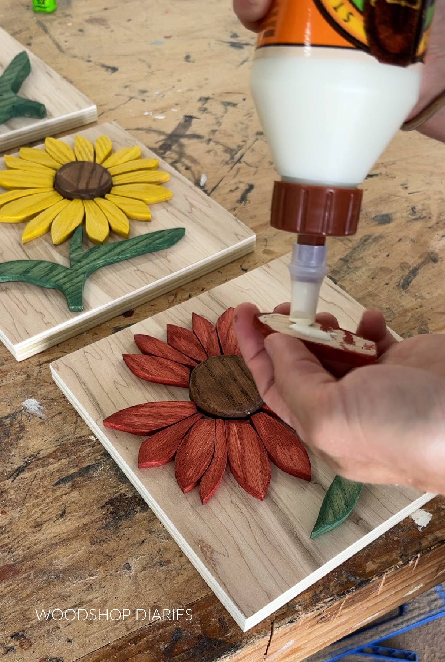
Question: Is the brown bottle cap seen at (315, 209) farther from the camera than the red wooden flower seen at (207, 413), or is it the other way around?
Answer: red wooden flower

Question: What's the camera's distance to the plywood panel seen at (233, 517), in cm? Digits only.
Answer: 42.8

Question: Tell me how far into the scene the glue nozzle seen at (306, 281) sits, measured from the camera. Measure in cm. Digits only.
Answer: 39.7

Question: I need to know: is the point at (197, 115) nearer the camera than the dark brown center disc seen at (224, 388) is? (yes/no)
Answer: No

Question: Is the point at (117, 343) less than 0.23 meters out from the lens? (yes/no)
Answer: No

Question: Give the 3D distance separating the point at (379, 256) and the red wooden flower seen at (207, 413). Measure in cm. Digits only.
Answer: 19.2

